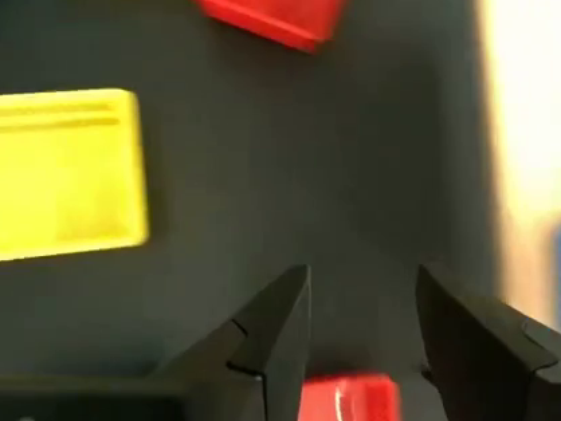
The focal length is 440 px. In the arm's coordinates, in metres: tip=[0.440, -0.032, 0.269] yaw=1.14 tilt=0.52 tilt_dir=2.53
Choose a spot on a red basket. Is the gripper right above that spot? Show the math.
Red basket: at (279, 6)
Going straight down, the gripper lands at: (312, 281)
Offset right in the image: about -0.034 m
Offset up in the image: about 0.249 m
Image right, in the arm's axes = (cos(yaw), sin(yaw)) = (cos(1.14), sin(1.14)) = (0.418, 0.909)
Image up, in the arm's axes = (-sin(yaw), cos(yaw)) = (-0.909, 0.418)
Move = offset right * image right + offset up * image up = -0.034 * (0.418, 0.909) + 0.249 * (-0.909, 0.418) = (-0.241, 0.073) m
New position = tip + move = (0.440, -0.032) + (-0.241, 0.073) = (0.199, 0.041) m
Distance to move = sqrt((-0.241)^2 + 0.073^2) = 0.252 m
Lined up (within 0.02 m)? 0.252 >= 0.02, so no
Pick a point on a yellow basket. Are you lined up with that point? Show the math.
Yellow basket: at (27, 180)
Going straight down, the gripper lands at: (312, 281)
Offset right in the image: about -0.232 m
Offset up in the image: about 0.079 m
Image right, in the arm's axes = (cos(yaw), sin(yaw)) = (cos(1.14), sin(1.14)) = (0.418, 0.909)
Image up, in the arm's axes = (-sin(yaw), cos(yaw)) = (-0.909, 0.418)
Move = offset right * image right + offset up * image up = -0.232 * (0.418, 0.909) + 0.079 * (-0.909, 0.418) = (-0.169, -0.178) m
New position = tip + move = (0.440, -0.032) + (-0.169, -0.178) = (0.271, -0.210) m
Distance to move = sqrt((-0.169)^2 + (-0.178)^2) = 0.245 m
Lined up (within 0.02 m)? 0.245 >= 0.02, so no
